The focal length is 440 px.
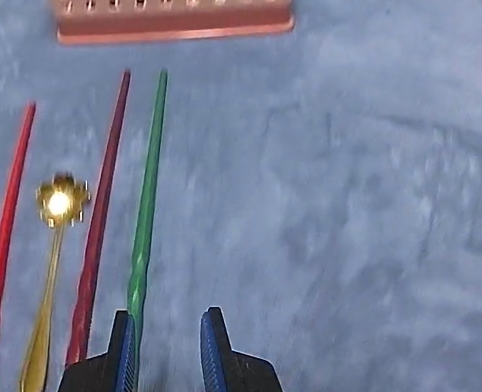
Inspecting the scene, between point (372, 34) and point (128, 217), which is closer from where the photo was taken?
point (128, 217)

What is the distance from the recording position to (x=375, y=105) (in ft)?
0.894

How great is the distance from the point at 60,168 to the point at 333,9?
25.5 centimetres

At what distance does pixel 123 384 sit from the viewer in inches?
3.40

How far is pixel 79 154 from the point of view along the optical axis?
0.245m

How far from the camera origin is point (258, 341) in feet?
0.594

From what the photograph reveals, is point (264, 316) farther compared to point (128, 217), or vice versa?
point (128, 217)

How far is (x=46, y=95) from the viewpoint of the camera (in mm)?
278

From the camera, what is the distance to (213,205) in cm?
22.4

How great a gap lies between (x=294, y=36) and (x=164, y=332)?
23.6cm

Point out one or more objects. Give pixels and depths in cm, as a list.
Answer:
- red chopstick [0,258]: 19.9 cm
- purple chopstick [99,215]: 21.6 cm
- green chopstick [145,201]: 22.2 cm
- blue cloth-covered worktop [412,201]: 22.7 cm
- gold spoon [48,280]: 19.6 cm

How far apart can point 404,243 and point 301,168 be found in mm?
68

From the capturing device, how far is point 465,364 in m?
0.172

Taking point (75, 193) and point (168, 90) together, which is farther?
point (168, 90)

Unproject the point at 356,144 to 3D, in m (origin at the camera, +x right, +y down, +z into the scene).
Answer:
(0.068, -0.030, 0.251)

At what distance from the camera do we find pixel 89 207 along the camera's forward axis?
22.2 cm

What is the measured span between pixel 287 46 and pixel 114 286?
0.211 metres

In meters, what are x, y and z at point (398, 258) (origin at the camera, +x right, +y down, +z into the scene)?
(0.078, 0.029, 0.206)
